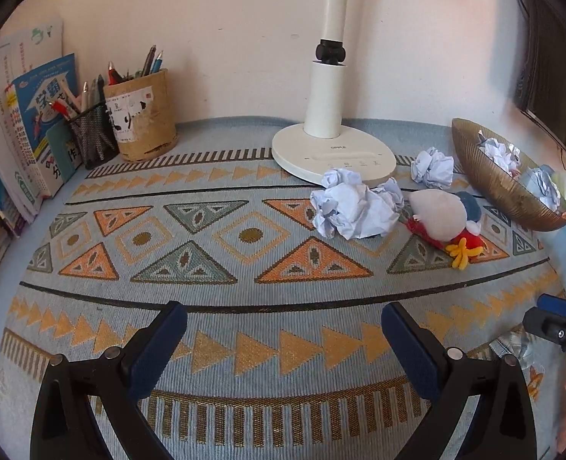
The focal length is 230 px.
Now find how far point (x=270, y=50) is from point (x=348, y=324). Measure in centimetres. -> About 34.4 centimetres apart.
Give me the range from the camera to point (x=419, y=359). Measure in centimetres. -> I'd estimate 6.5 centimetres.
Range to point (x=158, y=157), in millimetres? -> I'd say 281 millimetres.
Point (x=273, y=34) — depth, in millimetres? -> Around 243 millimetres.
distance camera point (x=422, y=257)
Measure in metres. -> The depth is 0.175 metres.
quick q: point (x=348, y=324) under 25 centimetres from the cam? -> yes
